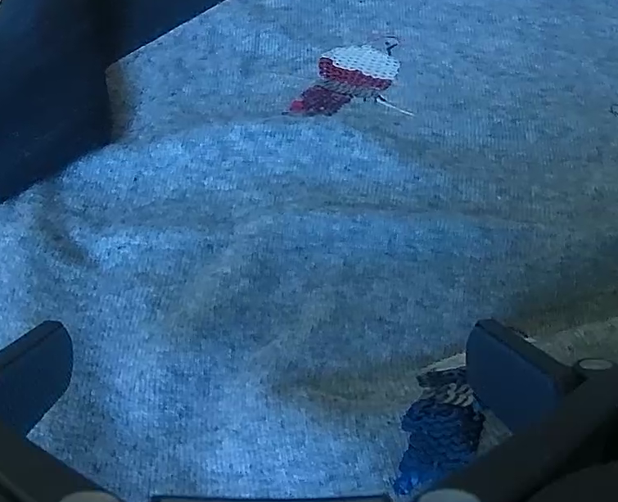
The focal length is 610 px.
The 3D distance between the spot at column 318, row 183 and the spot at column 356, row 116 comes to 0.037 metres.
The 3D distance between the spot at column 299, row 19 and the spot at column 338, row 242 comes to 0.140 metres.
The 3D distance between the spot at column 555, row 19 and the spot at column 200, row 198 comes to 0.210 metres.
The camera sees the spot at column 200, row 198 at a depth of 0.225 metres.
